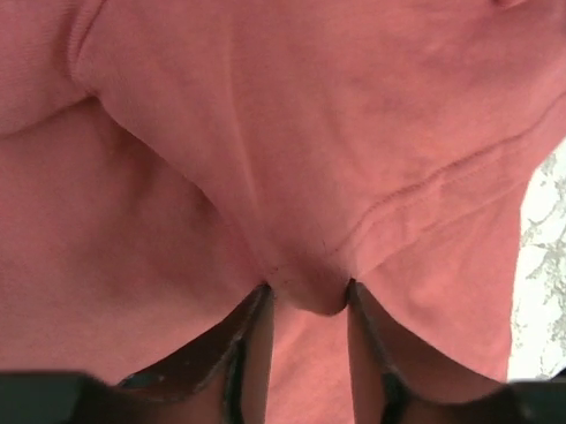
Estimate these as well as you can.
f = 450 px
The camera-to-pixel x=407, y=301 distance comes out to 172 millimetres.
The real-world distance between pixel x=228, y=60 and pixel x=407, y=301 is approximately 111 millimetres.
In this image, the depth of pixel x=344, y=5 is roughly 124 millimetres.
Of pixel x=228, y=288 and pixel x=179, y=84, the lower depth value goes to pixel x=179, y=84.
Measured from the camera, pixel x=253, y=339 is 94 millimetres away.
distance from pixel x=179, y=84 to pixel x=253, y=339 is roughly 62 millimetres
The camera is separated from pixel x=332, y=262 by 140 millimetres.
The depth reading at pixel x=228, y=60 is 114 millimetres.
